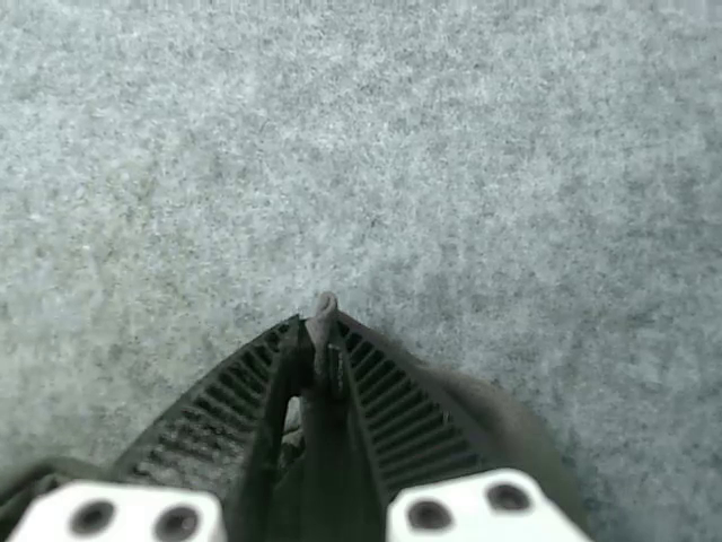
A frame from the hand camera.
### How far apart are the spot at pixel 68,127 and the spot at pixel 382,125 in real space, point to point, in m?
Best guess: 0.098 metres.

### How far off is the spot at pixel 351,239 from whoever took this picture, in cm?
The depth is 14.0 centimetres.

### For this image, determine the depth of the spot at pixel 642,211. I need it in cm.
About 12.9 centimetres.

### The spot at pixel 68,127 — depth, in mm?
159 millimetres from the camera.

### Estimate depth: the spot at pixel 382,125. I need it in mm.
Its depth is about 143 millimetres.

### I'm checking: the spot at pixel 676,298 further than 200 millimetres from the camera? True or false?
false

